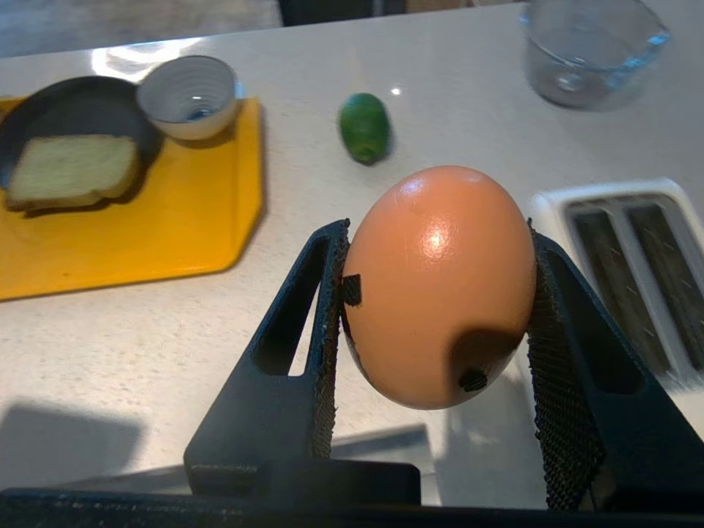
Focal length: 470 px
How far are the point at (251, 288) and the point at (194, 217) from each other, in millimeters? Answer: around 119 mm
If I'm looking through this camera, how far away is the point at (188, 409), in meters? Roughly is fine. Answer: around 0.45 m
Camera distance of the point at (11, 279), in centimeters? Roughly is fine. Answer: around 53 cm
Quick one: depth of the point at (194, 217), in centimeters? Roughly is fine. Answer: around 56 cm
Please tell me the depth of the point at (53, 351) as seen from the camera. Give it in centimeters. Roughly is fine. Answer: around 50 cm
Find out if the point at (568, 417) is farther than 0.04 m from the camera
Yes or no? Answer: yes
